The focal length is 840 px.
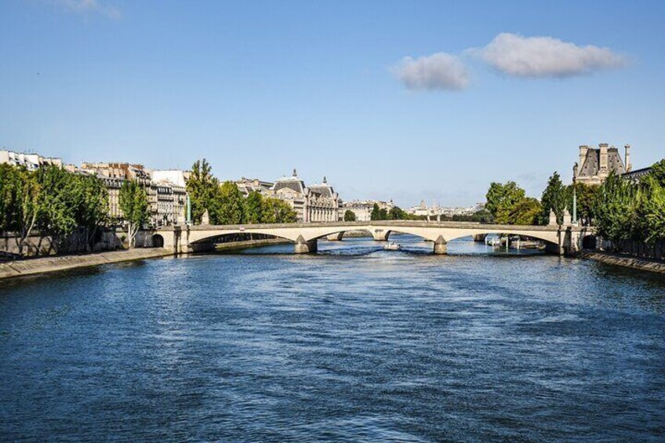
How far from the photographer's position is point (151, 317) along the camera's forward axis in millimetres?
45531

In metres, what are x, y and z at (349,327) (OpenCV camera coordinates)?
(0.83, 5.21, 41.31)

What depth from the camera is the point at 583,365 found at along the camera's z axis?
32219mm

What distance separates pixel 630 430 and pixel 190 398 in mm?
13569

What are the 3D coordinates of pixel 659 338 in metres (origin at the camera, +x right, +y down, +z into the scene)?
(14.93, 5.34, 38.38)

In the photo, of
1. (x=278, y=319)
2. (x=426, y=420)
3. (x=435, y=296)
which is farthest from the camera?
(x=435, y=296)

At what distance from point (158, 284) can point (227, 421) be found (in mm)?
41425

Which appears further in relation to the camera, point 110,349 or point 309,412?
point 110,349

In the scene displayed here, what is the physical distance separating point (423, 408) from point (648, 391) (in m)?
8.05

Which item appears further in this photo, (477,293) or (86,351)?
(477,293)

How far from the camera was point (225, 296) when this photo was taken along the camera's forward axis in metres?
56.2

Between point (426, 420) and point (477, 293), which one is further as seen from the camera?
point (477, 293)

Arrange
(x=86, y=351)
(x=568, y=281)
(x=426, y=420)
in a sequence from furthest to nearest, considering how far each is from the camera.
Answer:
(x=568, y=281) > (x=86, y=351) > (x=426, y=420)

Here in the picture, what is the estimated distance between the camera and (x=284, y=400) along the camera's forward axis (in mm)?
26812

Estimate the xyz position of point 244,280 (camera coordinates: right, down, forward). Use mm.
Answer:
(-7250, 4833, 69000)

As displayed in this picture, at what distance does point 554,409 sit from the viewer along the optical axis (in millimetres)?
25938

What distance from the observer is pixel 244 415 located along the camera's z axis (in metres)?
25.3

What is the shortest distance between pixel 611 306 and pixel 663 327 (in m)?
8.60

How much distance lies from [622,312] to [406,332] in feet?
48.6

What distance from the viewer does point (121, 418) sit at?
82.8ft

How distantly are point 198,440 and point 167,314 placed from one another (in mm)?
24314

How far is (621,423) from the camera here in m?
24.5

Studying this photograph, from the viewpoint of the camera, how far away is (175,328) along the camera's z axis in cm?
4166
